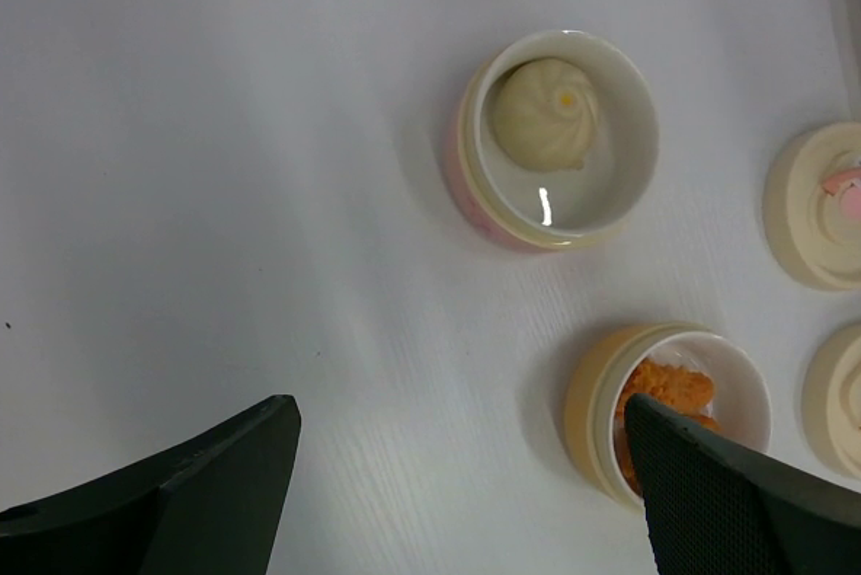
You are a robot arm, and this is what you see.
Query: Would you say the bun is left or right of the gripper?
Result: From what I can see, right.
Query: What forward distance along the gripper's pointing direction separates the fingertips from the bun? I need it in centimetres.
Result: 20.1 cm forward.
